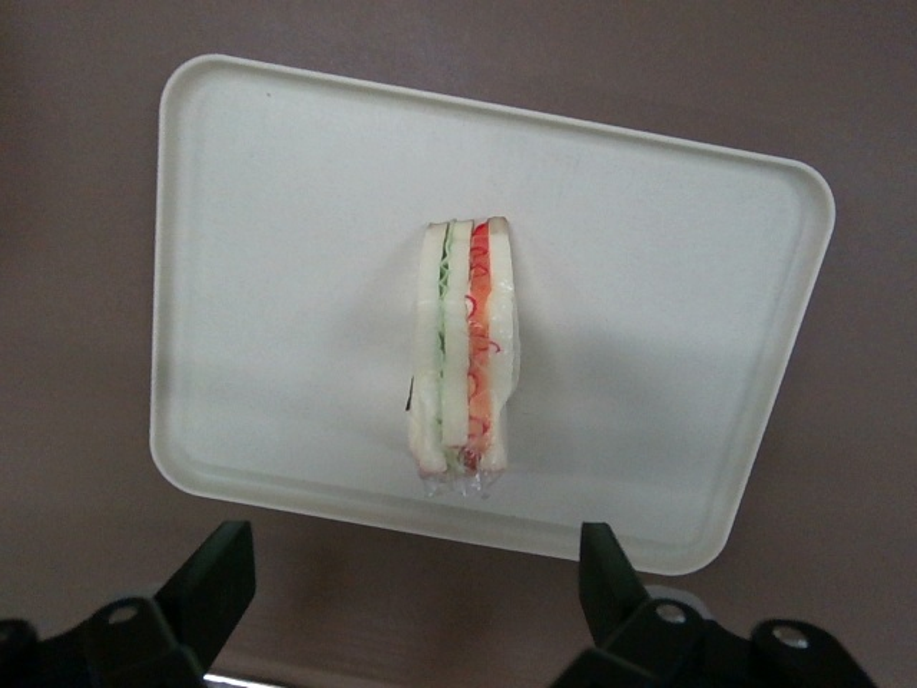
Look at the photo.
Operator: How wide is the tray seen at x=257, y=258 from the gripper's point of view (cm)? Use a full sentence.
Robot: To fit around the tray seen at x=257, y=258, the fingers should spread 27.0 centimeters.
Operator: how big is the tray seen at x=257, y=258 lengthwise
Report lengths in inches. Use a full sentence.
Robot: Tip to tip, the tray seen at x=257, y=258 measures about 15.2 inches.
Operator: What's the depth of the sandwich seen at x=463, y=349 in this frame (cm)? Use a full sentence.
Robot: The sandwich seen at x=463, y=349 lies at roughly 26.3 centimeters from the camera.
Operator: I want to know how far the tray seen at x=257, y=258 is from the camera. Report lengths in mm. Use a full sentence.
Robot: The distance between the lens and the tray seen at x=257, y=258 is 332 millimeters.
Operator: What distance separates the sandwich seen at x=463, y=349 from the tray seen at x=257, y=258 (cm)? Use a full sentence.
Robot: The Euclidean distance from the sandwich seen at x=463, y=349 to the tray seen at x=257, y=258 measures 15.1 centimeters.
